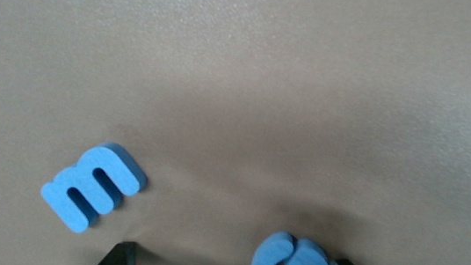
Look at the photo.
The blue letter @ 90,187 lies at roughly 13.3 cm from the camera.
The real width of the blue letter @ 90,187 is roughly 2.2 cm.
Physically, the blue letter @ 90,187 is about 3.8 cm in length.
